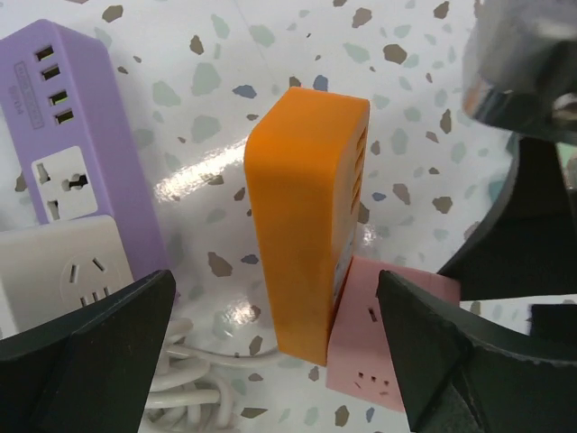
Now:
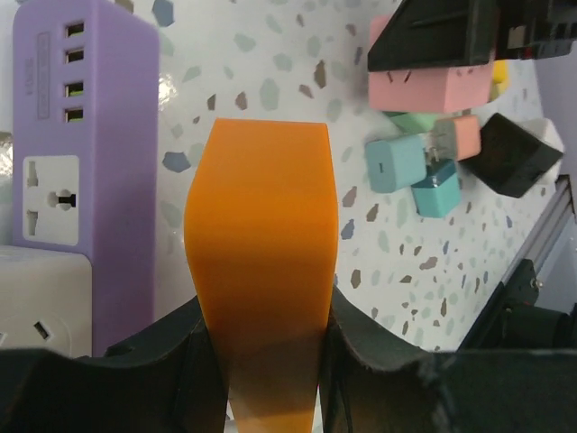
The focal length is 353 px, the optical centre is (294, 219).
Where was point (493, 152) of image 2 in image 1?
out of view
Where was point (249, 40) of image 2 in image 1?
[384, 99]
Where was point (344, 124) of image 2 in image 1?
[468, 165]
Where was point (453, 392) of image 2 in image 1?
on the gripper
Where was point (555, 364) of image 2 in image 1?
on the gripper
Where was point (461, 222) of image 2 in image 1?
out of view
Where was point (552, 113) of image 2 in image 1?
out of view
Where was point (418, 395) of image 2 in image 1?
on the gripper
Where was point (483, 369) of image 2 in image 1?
on the gripper
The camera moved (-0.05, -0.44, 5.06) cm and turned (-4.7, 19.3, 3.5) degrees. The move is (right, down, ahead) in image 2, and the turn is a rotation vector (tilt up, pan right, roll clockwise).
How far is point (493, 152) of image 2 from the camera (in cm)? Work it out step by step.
In image 1: out of view, so can't triangulate
Depth: about 34.8 cm
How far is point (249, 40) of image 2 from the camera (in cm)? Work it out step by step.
In image 1: (384, 99)
Lens distortion: small
Without the rotation = (384, 99) rotated by (4.7, -19.3, -3.5) degrees = (256, 67)
Parallax in y = 67 - 40 = 27 px
Pixels from centre = 67 - 219 = -152 px
Depth = (focal length * move down - pixels from centre * move ahead) / parallax = (353 * (-0.44) - (-152) * 5.06) / 27 = (-155.32 - (-769.12)) / 27 = 613.8 / 27 = 22.7 cm
